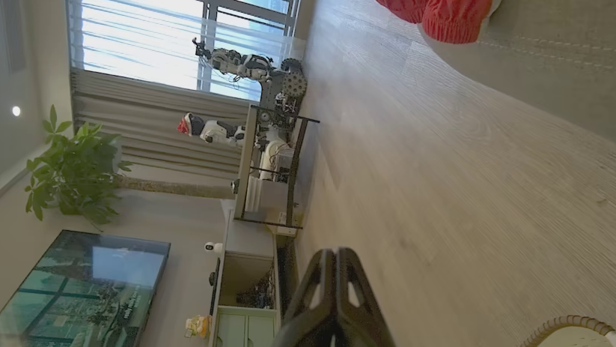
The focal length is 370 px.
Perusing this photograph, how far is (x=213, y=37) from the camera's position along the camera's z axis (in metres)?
3.60

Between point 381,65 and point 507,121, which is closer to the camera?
point 507,121

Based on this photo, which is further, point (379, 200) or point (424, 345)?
point (379, 200)

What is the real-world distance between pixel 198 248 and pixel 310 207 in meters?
1.10

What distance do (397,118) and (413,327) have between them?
2.200ft

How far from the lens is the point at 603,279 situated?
47.1 centimetres

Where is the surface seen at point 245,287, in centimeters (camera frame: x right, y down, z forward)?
(-42.0, 76.8, 248.3)

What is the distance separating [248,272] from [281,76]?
1759 mm

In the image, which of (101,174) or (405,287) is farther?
(101,174)

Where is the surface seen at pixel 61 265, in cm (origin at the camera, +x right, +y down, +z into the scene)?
(-170.6, 64.3, 263.0)

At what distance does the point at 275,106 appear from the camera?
11.819ft

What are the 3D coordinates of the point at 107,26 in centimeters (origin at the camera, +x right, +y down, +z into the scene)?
(-184.6, -134.8, 362.3)

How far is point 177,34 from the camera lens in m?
3.66

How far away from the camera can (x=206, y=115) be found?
147.14 inches

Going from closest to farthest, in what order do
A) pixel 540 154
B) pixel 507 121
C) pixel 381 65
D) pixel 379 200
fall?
pixel 540 154 → pixel 507 121 → pixel 379 200 → pixel 381 65

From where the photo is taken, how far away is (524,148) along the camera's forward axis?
0.66 meters

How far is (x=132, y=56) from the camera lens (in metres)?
3.74

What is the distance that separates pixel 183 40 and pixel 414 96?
10.234 feet

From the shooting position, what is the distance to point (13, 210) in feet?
10.32

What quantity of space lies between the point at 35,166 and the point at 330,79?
8.834 feet

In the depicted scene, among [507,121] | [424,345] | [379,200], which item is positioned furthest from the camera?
[379,200]

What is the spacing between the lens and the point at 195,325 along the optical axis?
222.3 centimetres

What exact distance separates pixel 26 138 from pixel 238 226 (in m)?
2.58
